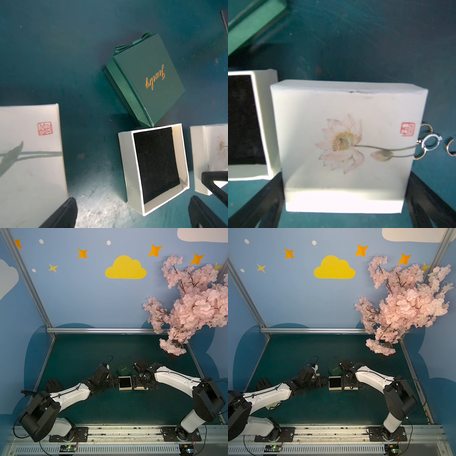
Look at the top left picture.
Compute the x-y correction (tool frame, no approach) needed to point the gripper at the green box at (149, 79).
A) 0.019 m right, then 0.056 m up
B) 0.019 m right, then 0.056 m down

A

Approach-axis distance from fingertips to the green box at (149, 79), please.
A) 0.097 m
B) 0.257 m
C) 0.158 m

A

